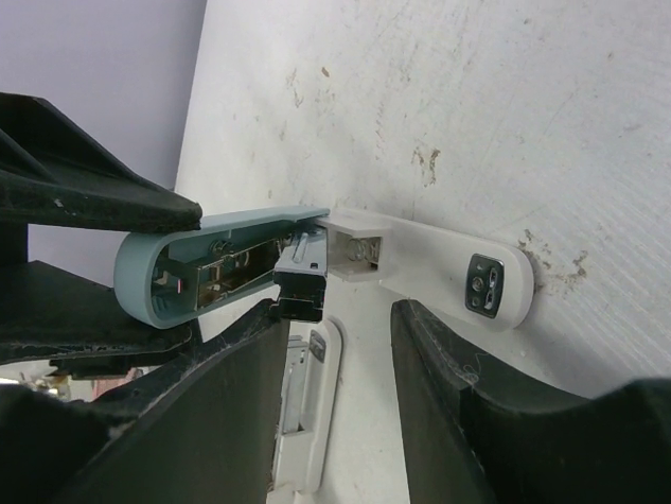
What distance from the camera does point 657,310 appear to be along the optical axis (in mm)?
115

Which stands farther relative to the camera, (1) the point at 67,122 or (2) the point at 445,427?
(1) the point at 67,122

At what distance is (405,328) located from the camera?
11.7 centimetres

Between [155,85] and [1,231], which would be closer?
[1,231]

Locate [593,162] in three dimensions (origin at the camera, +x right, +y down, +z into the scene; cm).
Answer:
(7.5, -2.6, 13.2)

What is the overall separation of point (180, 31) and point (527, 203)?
0.625 meters

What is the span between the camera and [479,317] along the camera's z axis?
0.528ft

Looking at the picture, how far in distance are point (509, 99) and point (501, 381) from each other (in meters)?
0.116

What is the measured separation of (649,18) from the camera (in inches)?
4.71

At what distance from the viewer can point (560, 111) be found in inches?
5.60

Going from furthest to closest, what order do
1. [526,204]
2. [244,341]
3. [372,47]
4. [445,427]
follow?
[372,47], [526,204], [244,341], [445,427]

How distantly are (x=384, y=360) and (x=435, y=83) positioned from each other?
0.128 meters

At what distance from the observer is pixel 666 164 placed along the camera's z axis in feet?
0.377

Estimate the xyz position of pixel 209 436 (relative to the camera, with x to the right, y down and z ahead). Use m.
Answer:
(-0.018, 0.027, 0.067)

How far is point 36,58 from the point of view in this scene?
59.3 cm

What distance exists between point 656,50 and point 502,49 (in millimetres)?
55

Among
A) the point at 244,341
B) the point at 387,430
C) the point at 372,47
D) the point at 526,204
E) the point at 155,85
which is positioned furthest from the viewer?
the point at 155,85

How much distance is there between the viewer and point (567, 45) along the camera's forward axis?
0.461 feet

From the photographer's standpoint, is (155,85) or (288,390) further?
(155,85)

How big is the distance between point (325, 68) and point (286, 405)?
0.203 meters

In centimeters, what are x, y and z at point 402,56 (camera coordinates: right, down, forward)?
(3.2, -9.3, 21.7)

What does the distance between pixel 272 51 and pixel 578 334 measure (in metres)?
0.324

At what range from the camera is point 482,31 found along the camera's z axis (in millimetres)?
172
